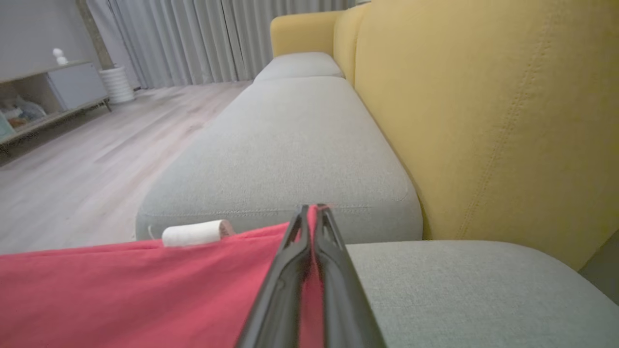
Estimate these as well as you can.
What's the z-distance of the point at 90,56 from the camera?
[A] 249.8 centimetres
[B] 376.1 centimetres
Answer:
A
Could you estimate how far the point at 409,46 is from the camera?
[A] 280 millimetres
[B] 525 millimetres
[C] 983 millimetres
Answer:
B
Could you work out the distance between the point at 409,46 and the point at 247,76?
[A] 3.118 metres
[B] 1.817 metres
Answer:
A
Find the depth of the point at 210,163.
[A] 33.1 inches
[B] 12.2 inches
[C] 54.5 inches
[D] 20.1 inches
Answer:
D
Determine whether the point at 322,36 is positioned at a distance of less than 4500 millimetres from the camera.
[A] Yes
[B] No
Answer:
A
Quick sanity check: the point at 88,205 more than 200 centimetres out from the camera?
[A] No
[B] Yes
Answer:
A
